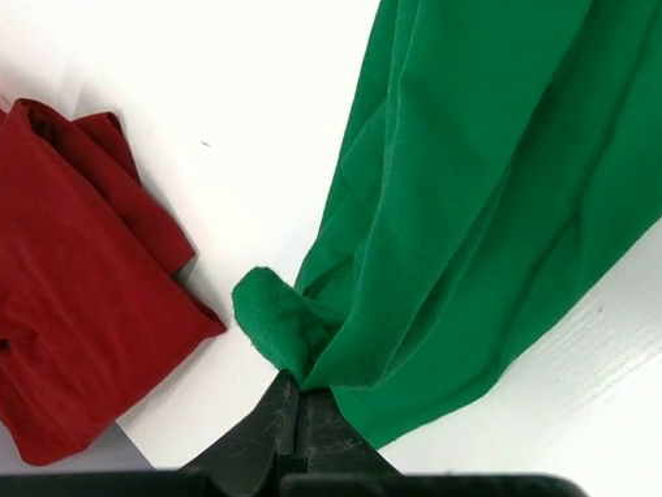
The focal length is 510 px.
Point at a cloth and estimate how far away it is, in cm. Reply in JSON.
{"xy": [524, 135], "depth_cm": 19.3}
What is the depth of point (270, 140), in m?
0.27
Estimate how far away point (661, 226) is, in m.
0.19
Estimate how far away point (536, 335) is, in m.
0.23
